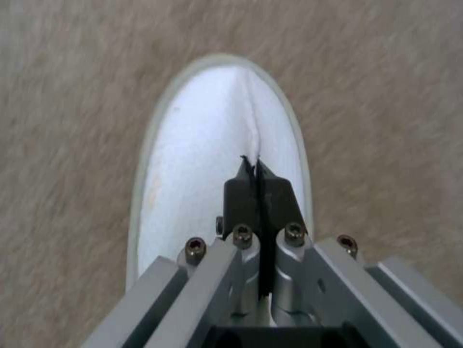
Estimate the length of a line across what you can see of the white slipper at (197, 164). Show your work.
True size ≈ 12.7 cm
Edges: (134, 182), (301, 135)
Apparent size = √((301 − 134)² + (182 − 135)²) = 173 px
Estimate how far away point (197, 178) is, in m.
0.152
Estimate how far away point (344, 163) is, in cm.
19.3
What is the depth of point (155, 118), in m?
0.173
